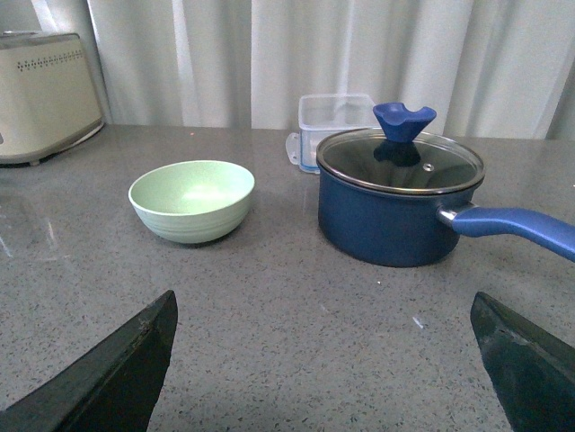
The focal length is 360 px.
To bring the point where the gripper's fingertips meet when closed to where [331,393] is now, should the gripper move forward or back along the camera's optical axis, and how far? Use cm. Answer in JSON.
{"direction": "forward", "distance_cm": 14.3}

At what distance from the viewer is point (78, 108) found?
0.669m

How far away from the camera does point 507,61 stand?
2.145 feet

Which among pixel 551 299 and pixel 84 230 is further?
pixel 84 230

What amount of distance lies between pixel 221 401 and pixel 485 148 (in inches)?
25.45

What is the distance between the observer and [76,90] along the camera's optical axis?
2.170 feet

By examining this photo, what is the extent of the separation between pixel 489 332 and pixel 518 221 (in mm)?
208

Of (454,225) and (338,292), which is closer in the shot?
(454,225)

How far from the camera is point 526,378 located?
0.080 metres

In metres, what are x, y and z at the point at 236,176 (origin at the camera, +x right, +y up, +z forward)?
(-0.062, 0.053, 0.438)

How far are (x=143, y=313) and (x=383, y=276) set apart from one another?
0.294 meters

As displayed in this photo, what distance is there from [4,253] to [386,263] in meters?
0.406

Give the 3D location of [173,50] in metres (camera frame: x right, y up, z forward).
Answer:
(-0.224, 0.333, 0.699)

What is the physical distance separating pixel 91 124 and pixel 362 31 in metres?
0.552

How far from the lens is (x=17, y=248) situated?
391 mm

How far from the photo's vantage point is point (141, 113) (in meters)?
0.767

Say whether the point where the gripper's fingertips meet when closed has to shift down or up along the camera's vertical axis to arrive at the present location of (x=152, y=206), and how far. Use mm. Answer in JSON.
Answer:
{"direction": "up", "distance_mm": 38}

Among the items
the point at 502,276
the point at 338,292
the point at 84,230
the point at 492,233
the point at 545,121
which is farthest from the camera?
the point at 545,121

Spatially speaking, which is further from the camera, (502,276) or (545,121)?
(545,121)

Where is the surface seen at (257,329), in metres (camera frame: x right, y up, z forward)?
(-0.025, -0.089, 0.292)

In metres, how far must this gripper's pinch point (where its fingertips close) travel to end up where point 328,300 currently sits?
0.229

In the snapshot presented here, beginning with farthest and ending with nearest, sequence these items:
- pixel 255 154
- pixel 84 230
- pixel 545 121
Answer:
pixel 545 121 → pixel 255 154 → pixel 84 230

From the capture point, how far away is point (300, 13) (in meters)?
0.651

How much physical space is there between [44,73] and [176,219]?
0.445m

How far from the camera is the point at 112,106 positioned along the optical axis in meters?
0.762

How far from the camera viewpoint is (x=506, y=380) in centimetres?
8.6

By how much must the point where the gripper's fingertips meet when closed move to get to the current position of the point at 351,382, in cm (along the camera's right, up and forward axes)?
(3.7, -9.2, 15.1)
